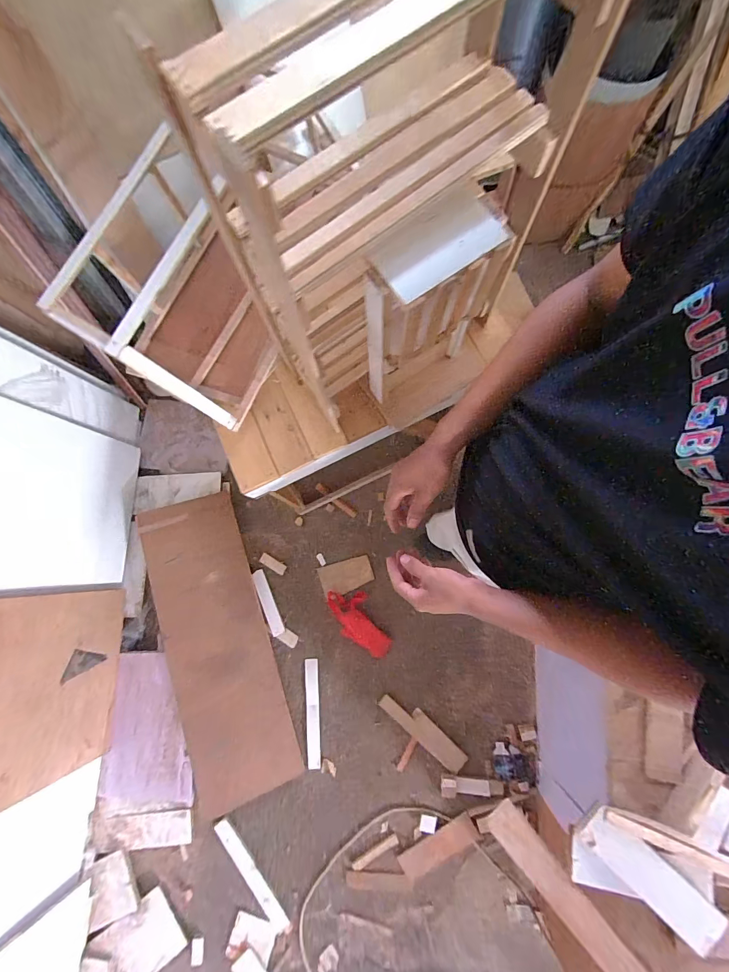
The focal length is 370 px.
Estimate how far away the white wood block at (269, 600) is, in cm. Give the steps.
Edges: (255, 571), (279, 635)
Physical span: about 25.0 cm
Apparent span = sqrt((279 - 255)^2 + (635 - 571)^2) = 68 px
Depth = focal length * physical span / apparent span = 370 * 25.0 / 68 = 136.0 cm
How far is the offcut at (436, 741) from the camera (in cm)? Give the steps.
Edges: (411, 715), (464, 766)
Physical span: about 24.7 cm
Apparent span = sqrt((464 - 411)^2 + (766 - 715)^2) = 74 px
Depth = focal length * physical span / apparent span = 370 * 24.7 / 74 = 123.5 cm
